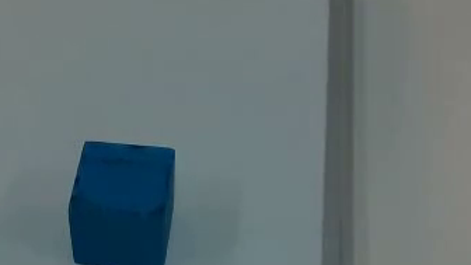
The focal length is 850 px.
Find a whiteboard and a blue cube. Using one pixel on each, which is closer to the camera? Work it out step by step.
Whiteboard: at (38, 58), depth ≈ 59.2 cm
Blue cube: at (122, 195), depth ≈ 43.9 cm
Depths: 43.9 < 59.2
Answer: blue cube
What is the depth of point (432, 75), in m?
0.571
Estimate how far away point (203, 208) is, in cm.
49.9
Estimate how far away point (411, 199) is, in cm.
50.3
